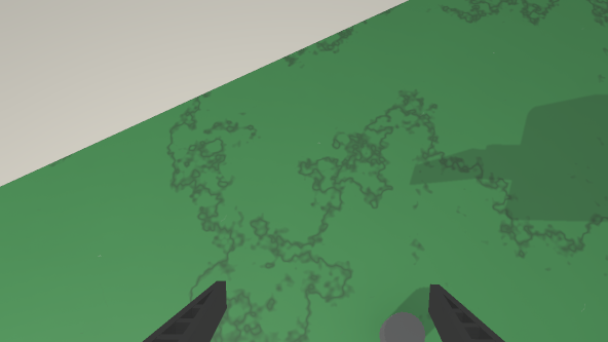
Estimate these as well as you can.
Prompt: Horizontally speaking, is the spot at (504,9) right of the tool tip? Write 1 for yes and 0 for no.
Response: 1

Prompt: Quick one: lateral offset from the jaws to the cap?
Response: With respect to the gripper tips, the lateral displacement of the cap is 45 millimetres right.

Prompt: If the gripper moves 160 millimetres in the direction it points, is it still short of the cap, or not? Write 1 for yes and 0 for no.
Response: 0

